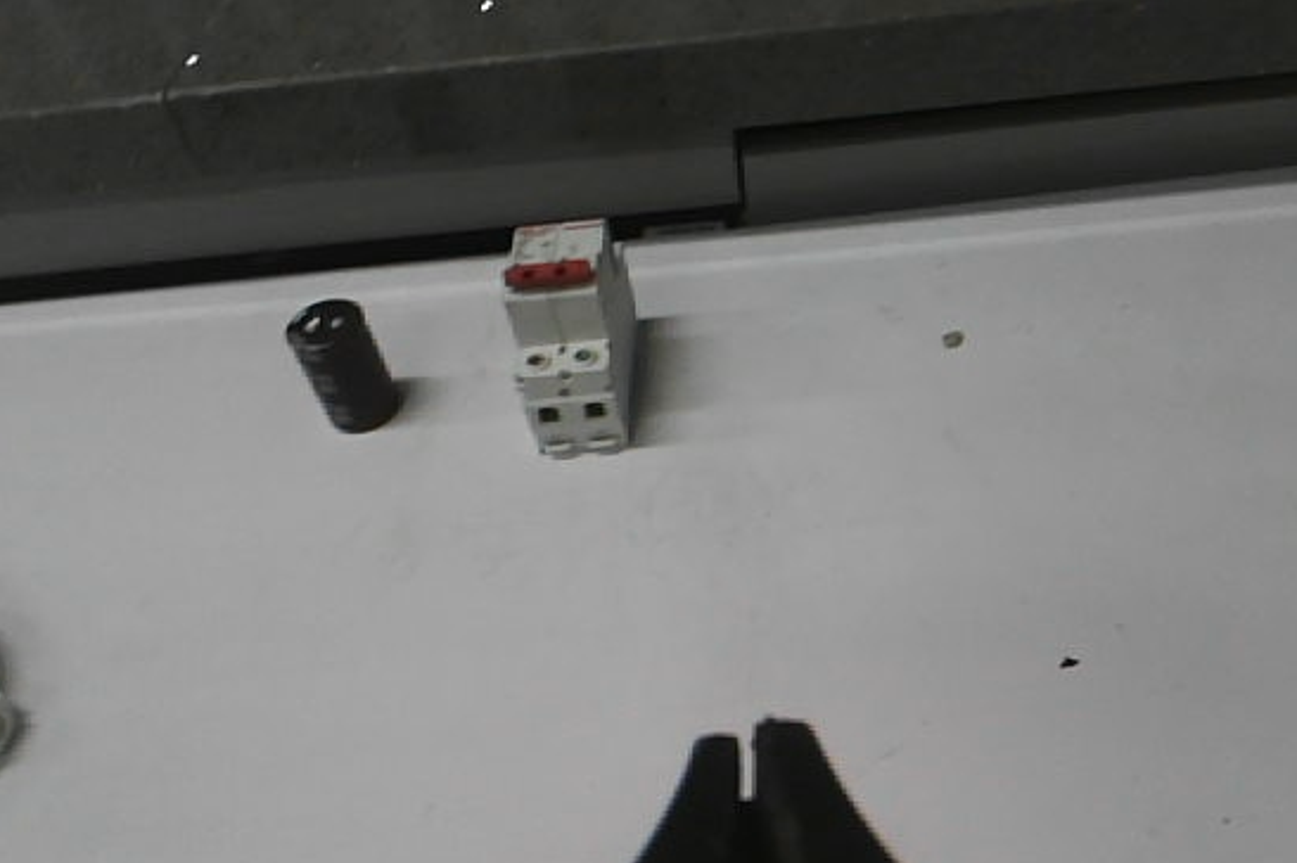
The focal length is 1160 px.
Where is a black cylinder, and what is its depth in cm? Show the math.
Pixel: (337, 352)
Opposite edges: (313, 303), (376, 428)
Apparent size = √((376 - 313)² + (428 - 303)²) = 140 px
True size ≈ 5.4 cm
Distance = focal length × true size / apparent size = 1160 × 5.4 / 140 = 44.7 cm
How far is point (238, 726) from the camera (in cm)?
38.4
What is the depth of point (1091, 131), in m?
0.507
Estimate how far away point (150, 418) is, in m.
0.497
